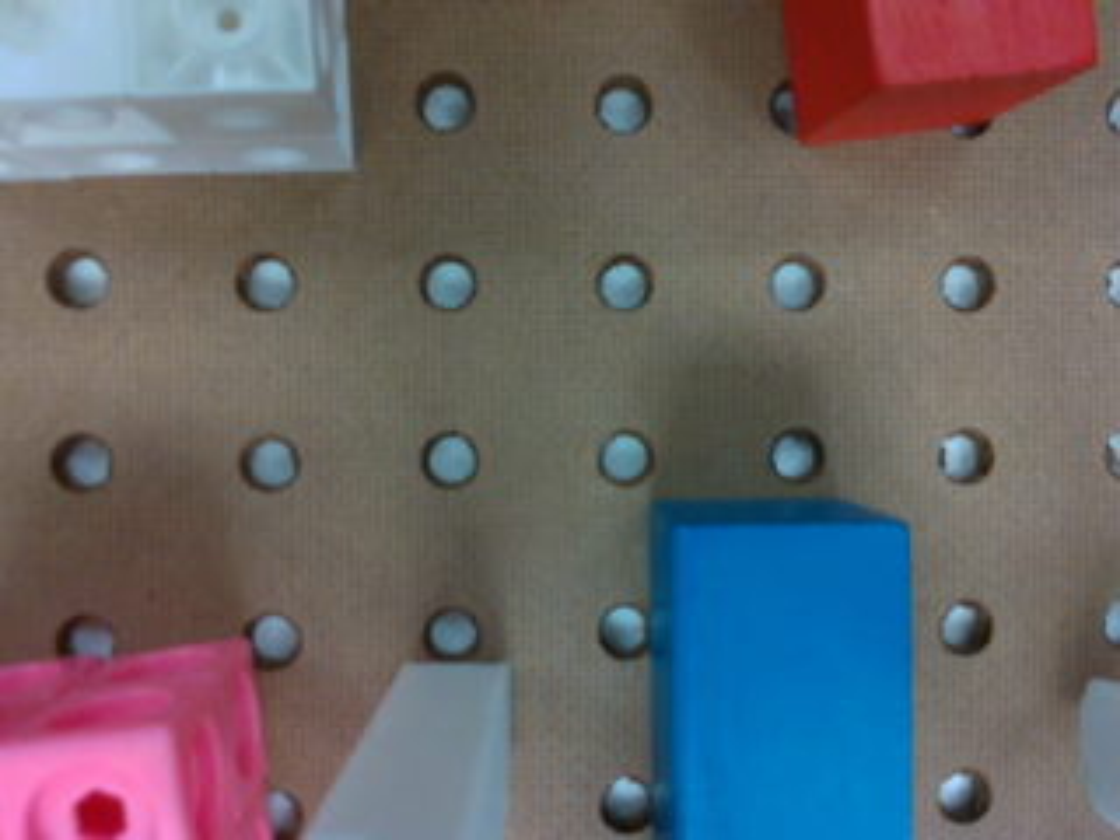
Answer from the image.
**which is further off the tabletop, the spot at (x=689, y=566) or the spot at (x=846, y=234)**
The spot at (x=689, y=566).

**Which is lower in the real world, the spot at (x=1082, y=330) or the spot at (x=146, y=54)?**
The spot at (x=1082, y=330).

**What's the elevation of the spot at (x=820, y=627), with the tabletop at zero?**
2.9 cm.

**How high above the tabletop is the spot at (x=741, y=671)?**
2.9 cm.

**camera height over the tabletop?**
15.1 cm.

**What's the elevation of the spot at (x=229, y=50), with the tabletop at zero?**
3.5 cm.

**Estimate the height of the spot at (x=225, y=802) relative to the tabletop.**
2.3 cm.

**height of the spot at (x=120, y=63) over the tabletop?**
3.6 cm.

